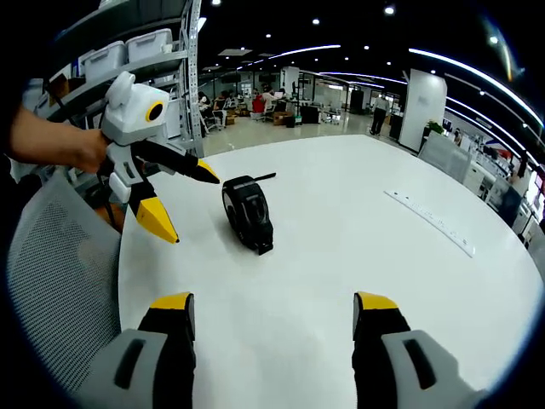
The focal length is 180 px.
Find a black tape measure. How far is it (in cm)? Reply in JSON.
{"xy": [244, 204], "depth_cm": 22.3}
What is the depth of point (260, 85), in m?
5.106
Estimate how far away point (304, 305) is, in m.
0.184
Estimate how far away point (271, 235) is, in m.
0.244
